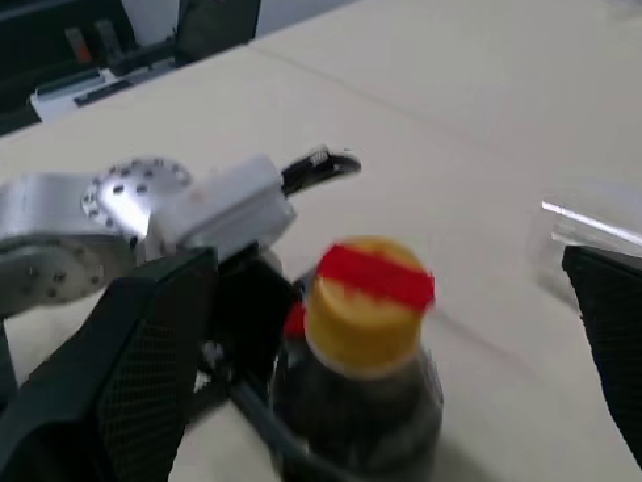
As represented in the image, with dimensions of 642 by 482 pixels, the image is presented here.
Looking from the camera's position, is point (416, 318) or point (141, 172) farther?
point (141, 172)

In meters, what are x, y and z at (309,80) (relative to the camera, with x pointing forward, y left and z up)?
(0.593, 0.013, 0.187)

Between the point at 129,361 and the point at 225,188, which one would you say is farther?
the point at 225,188

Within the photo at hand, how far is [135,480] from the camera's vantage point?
6.7 cm

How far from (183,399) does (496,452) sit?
0.203m

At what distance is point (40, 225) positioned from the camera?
0.227m

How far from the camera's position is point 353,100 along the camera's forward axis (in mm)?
535

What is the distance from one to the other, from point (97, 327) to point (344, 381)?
8.7 centimetres

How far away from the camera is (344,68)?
0.603 metres

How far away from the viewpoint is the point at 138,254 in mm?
231

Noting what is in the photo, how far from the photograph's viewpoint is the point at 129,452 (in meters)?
0.065

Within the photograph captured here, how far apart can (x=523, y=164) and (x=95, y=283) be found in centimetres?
32.1

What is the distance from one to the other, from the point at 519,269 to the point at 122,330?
11.76 inches

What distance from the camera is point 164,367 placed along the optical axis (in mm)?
76

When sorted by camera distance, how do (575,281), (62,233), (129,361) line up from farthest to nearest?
(62,233)
(575,281)
(129,361)

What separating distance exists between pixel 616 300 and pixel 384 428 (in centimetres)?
8.8

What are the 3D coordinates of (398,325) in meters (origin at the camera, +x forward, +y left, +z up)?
(0.127, -0.019, -0.021)

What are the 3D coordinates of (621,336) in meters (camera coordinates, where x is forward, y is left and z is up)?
(0.082, -0.049, -0.016)

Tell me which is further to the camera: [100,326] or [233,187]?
[233,187]

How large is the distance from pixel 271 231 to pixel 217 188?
26 millimetres

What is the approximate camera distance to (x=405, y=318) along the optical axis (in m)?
0.128

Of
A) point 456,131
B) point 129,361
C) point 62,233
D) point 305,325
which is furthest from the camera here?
point 456,131

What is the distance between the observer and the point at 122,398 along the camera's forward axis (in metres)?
0.063
